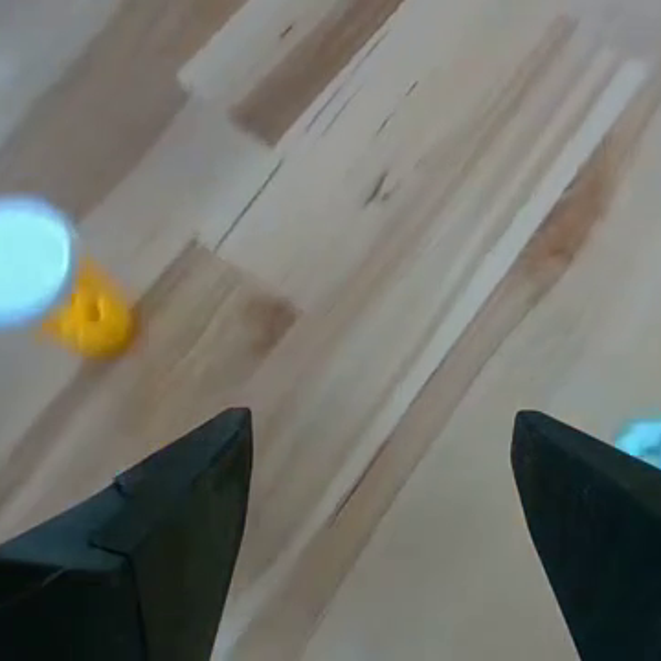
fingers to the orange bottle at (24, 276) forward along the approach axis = 0.027 meters
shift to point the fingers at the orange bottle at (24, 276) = 0.078 meters to the left; 0.024 meters up
